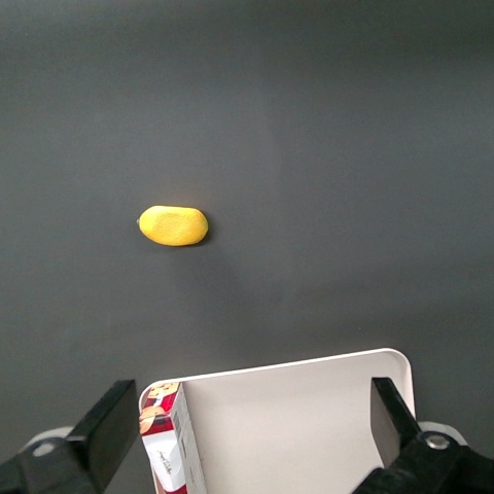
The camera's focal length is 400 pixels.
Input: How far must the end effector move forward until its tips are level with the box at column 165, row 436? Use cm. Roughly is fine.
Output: I'd say 28 centimetres.
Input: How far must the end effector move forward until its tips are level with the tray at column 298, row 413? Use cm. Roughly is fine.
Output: I'd say 36 centimetres.
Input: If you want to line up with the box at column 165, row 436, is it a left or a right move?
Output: Pretty sure it's left.
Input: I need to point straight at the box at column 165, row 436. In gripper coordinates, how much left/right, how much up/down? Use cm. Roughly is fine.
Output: It's 12 centimetres left and 22 centimetres down in the gripper's frame.
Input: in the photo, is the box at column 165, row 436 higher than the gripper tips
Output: No.
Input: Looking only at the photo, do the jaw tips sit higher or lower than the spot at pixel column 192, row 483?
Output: In the photo, the jaw tips appear higher than the spot at pixel column 192, row 483.
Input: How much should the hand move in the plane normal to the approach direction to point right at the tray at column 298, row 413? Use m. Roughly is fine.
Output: You'd move 0.04 metres right and 0.24 metres down.
